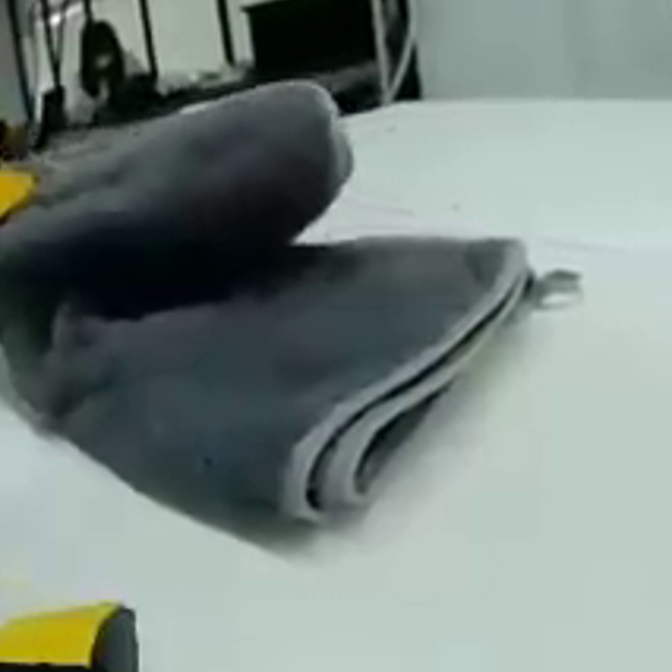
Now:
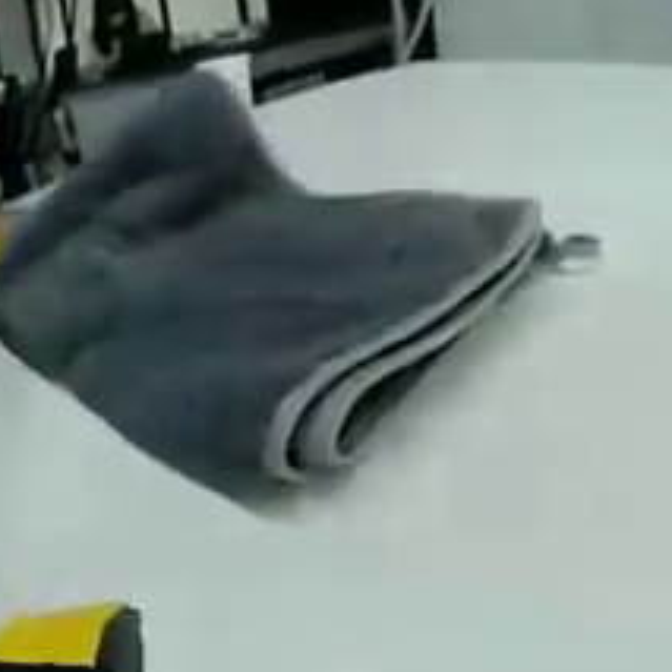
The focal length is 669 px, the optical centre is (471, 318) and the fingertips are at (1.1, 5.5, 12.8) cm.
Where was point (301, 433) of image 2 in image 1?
[319, 474]
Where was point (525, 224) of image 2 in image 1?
[511, 263]
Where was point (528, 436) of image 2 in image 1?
[526, 472]
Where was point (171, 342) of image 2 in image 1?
[176, 390]
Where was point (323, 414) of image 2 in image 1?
[339, 455]
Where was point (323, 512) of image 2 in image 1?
[337, 551]
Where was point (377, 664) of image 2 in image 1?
out of view
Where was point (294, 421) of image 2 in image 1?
[312, 462]
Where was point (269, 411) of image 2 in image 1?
[286, 453]
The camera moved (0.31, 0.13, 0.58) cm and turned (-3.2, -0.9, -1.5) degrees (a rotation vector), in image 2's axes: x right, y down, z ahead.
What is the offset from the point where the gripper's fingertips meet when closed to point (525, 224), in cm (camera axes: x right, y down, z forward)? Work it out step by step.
In image 1: (511, 263)
Lens distortion: small
With the camera's turn undone = (511, 263) rotated by (3.2, 0.9, 1.5) degrees = (524, 226)
Parallax in y = 226 - 224 = 2 px, too small to triangulate
Depth: about 27.6 cm
Right of the camera = (x - centre x) * depth / focal length = (525 - 471) * 27.6 / 669 = 2.2 cm
Down from the camera = (y - centre y) * depth / focal length = (224 - 318) * 27.6 / 669 = -3.9 cm
Offset = (right, down, depth) - fingertips = (2.2, -3.9, 27.6) - (1.1, 5.5, 12.8) = (1.1, -9.4, 14.8) cm
Is that point where the fingertips would close? no
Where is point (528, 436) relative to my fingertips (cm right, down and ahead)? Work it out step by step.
In image 1: (526, 472)
Lens distortion: small
With the camera's turn undone = (526, 472) rotated by (3.2, 0.9, 1.5) degrees = (532, 435)
Parallax in x = 532 - 528 = 4 px, too small to triangulate
Depth: about 20.8 cm
Right of the camera = (x - centre x) * depth / focal length = (528 - 471) * 20.8 / 669 = 1.8 cm
Down from the camera = (y - centre y) * depth / focal length = (436 - 318) * 20.8 / 669 = 3.7 cm
Offset = (right, down, depth) - fingertips = (1.8, 3.7, 20.8) - (1.1, 5.5, 12.8) = (0.7, -1.8, 8.0) cm
Is that point where the fingertips would close? no
